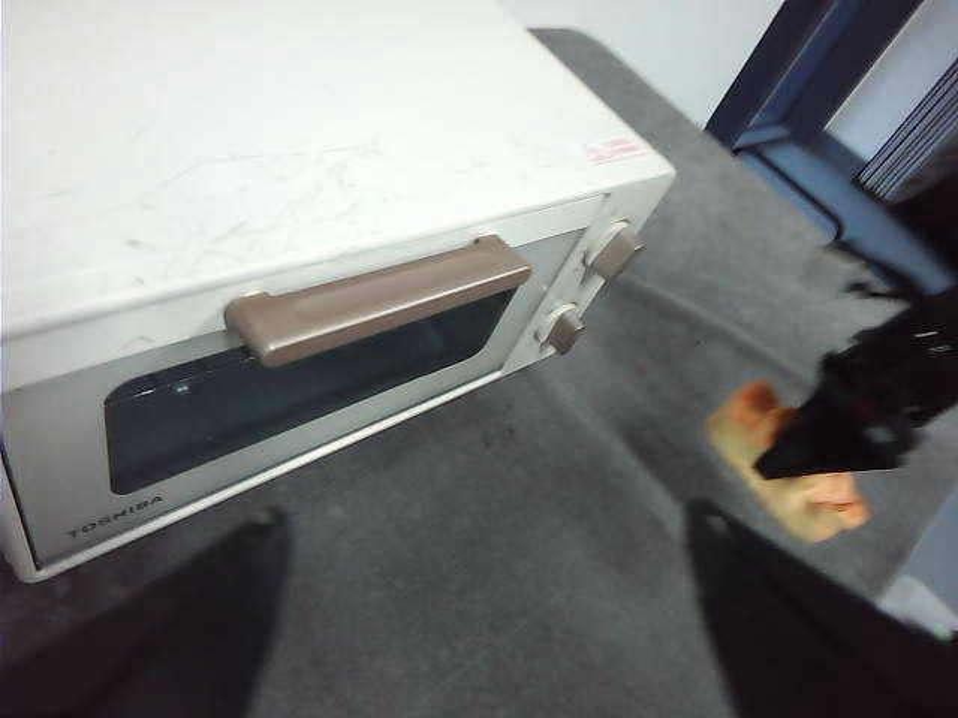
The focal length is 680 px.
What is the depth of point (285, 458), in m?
0.385
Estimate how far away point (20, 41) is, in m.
0.267
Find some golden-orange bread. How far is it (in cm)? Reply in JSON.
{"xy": [816, 504], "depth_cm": 43.7}
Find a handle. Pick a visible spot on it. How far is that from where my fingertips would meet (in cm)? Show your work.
Where the fingertips would meet: at (495, 522), depth ≈ 12.3 cm
Handle: at (288, 328), depth ≈ 24.2 cm
Ahead = object depth - fingertip depth = 24.2 - 12.3 = 11.9 cm
Right of the fingertips ≈ -7.3 cm
Down from the fingertips ≈ -4.1 cm
Total distance = √(ahead² + right² + down²) = √(11.9² + (-7.3)² + (-4.1)²) = 14.6 cm
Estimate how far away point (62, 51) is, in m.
0.272
